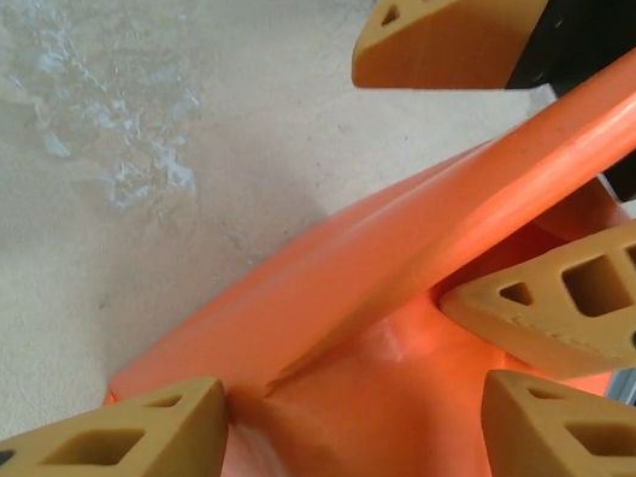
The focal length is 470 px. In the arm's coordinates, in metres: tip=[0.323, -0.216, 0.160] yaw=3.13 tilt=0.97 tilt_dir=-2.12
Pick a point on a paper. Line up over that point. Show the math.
Paper: pixel (364, 394)
Going straight down, the gripper lands at: (351, 393)
Offset right in the picture: about 0.000 m
Offset up in the picture: about 0.000 m
Picture right, in the arm's axes = (cos(yaw), sin(yaw)) = (cos(3.13), sin(3.13)) = (-1.000, 0.012)
Picture up, in the arm's axes = (-sin(yaw), cos(yaw)) = (-0.012, -1.000)
Move = offset right * picture right + offset up * picture up = 0.000 * (-1.000, 0.012) + 0.000 * (-0.012, -1.000) = (0.000, 0.000) m
Goal = tip + move = (0.323, -0.216) + (0.000, 0.000) = (0.323, -0.216) m
Distance to move = sqrt(0.000^2 + 0.000^2) = 0.000 m
Lined up before the move (within 0.02 m)? 0.000 < 0.02, so yes
